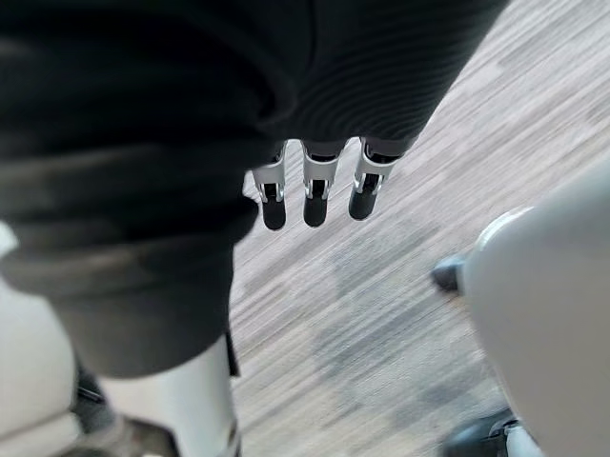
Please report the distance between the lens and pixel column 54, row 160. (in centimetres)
4.0

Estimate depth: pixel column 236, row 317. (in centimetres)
65.4

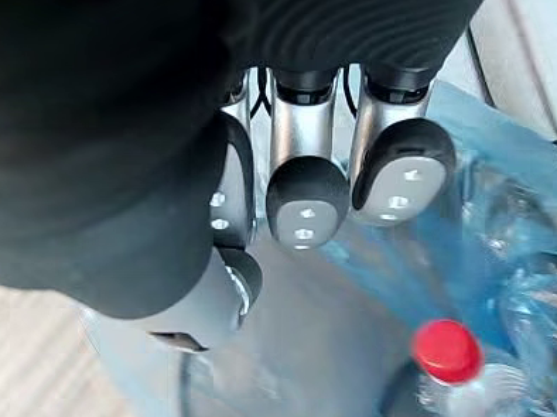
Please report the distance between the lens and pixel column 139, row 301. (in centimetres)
7.2

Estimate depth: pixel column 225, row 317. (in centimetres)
9.7

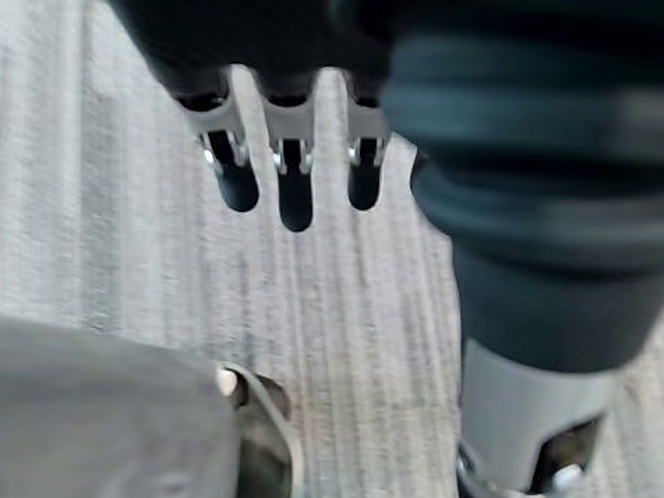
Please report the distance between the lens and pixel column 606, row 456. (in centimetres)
49.6

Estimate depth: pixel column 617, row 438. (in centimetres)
51.0

